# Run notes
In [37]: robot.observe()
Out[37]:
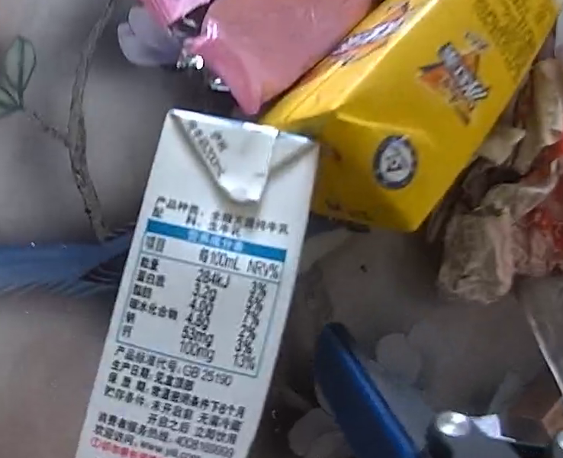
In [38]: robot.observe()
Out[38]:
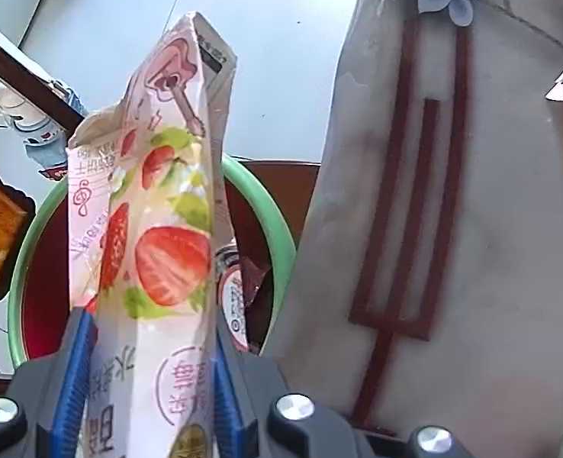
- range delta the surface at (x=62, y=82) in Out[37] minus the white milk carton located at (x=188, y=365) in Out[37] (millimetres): 64
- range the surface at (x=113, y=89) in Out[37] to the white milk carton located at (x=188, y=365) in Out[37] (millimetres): 114
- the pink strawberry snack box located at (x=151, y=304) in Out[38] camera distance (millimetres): 95
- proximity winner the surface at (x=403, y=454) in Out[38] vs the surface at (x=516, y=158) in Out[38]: surface at (x=403, y=454) in Out[38]
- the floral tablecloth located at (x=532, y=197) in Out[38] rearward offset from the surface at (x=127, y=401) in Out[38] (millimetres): 133
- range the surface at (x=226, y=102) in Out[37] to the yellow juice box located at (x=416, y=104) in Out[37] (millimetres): 80
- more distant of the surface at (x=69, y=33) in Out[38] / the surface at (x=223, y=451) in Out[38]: surface at (x=69, y=33) in Out[38]
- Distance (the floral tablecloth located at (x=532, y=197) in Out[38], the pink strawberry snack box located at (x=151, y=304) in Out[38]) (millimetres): 205
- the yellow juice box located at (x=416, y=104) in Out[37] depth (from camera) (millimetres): 109
